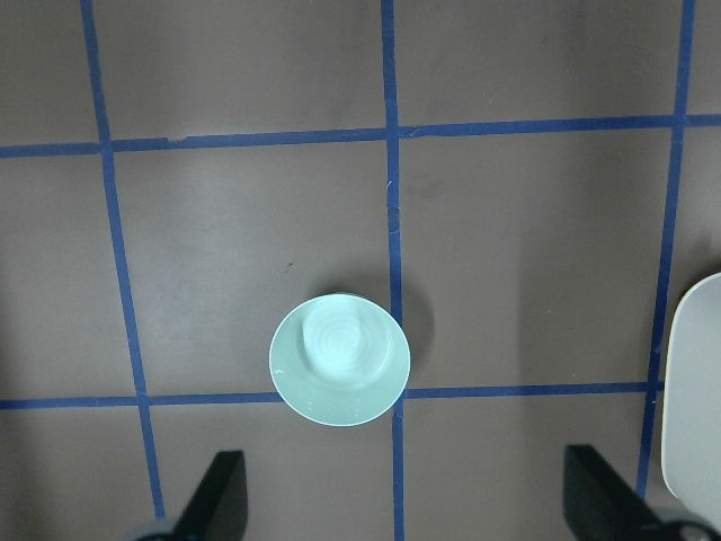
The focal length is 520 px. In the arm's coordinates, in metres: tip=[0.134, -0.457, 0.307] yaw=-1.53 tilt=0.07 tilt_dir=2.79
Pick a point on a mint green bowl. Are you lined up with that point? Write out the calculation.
Mint green bowl: pixel (339, 348)
Where the gripper would land: (386, 274)
Error right in the image ≈ -0.043 m
Error up in the image ≈ -0.068 m
Image right, in the arm's axes = (cos(yaw), sin(yaw)) = (cos(-1.53), sin(-1.53)) = (0.041, -0.999)
Image up, in the arm's axes = (-sin(yaw), cos(yaw)) = (0.999, 0.041)
Move = error right × image right + error up × image up = -0.043 × (0.041, -0.999) + (-0.068) × (0.999, 0.041) = (-0.070, 0.040) m
Target = tip + move = (0.134, -0.457) + (-0.070, 0.040) = (0.064, -0.417) m
Length of the move = √((-0.070)² + 0.040²) = 0.081 m
Lined up (within 0.02 m)? 0.081 ≥ 0.02, so no
